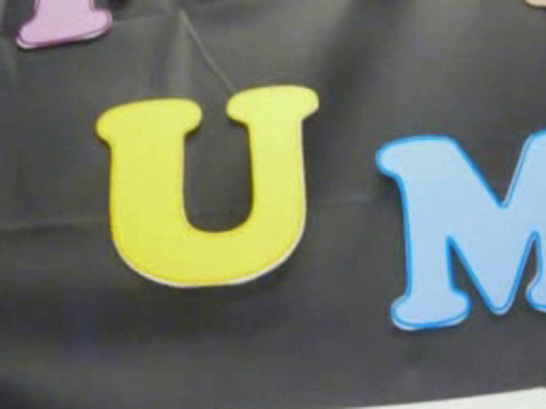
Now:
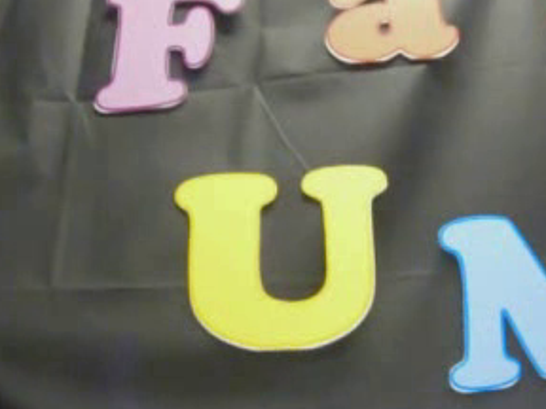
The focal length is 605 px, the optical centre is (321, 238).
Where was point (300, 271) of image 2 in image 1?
[226, 200]
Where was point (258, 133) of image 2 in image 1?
[184, 58]
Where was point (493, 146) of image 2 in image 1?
[437, 64]
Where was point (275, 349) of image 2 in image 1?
[202, 284]
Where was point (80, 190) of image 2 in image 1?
[2, 128]
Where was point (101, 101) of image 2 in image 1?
[23, 36]
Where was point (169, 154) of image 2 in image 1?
[93, 85]
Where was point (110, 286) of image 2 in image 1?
[33, 225]
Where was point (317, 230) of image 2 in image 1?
[244, 155]
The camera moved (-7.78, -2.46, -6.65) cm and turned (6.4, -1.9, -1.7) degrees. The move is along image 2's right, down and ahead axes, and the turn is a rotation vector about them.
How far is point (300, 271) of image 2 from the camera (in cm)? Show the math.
In image 1: (226, 200)
Lens distortion: too large to triangulate
Depth by eye ≈ 98.3 cm
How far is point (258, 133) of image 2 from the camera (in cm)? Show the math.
In image 1: (184, 58)
Lens distortion: too large to triangulate
Depth by eye ≈ 107.2 cm
